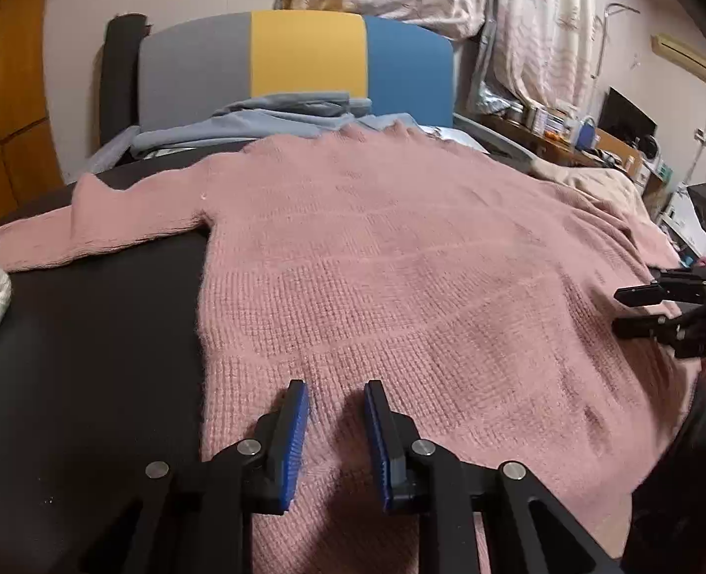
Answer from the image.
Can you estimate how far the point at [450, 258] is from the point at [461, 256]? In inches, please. 0.4 inches
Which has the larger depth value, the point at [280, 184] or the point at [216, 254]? The point at [280, 184]
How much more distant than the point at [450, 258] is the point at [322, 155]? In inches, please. 5.1 inches
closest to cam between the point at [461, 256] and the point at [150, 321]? The point at [150, 321]
